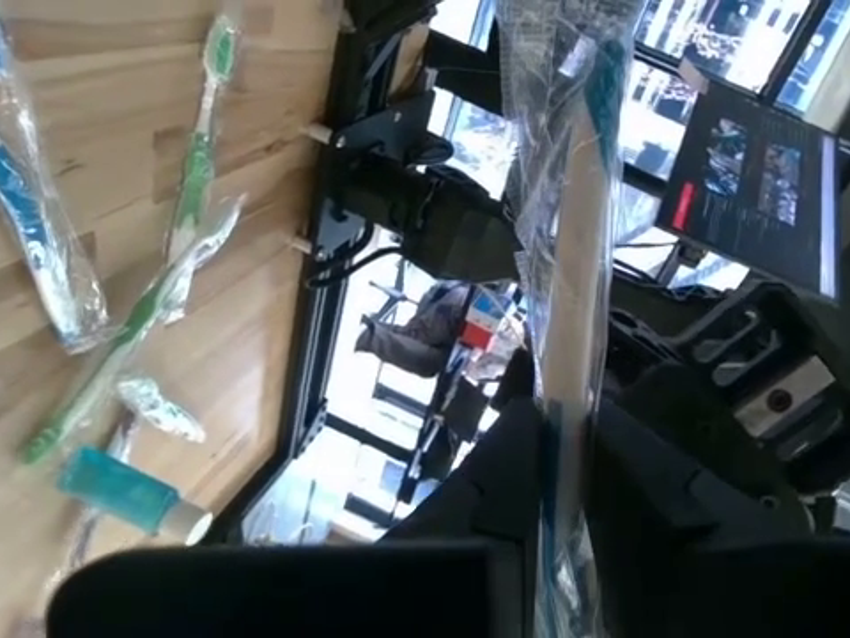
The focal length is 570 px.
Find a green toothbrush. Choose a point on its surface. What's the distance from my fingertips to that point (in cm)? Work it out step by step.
Where the fingertips would meet: pixel (566, 416), depth ≈ 10.9 cm
Green toothbrush: pixel (92, 390), depth ≈ 32.7 cm
Ahead = object depth - fingertip depth = 32.7 - 10.9 = 21.8 cm
Right of the fingertips ≈ -25.2 cm
Down from the fingertips ≈ 2.3 cm
Total distance = √(ahead² + right² + down²) = √(21.8² + (-25.2)² + 2.3²) = 33.4 cm
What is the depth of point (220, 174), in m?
0.364
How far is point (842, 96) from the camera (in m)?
2.831
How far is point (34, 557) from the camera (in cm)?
35.0
